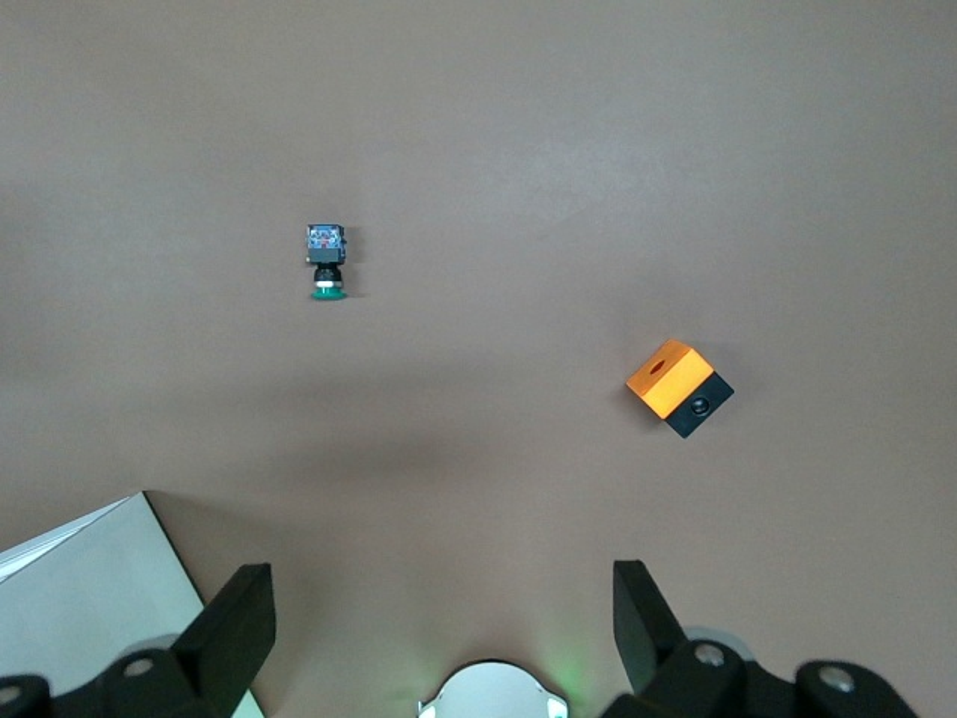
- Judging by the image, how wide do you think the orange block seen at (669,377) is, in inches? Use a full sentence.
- A gripper closing on the orange block seen at (669,377) needs an opening of about 2.8 inches.
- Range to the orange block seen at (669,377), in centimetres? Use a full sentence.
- Seen from the camera, the orange block seen at (669,377) lies at a depth of 58.3 centimetres.
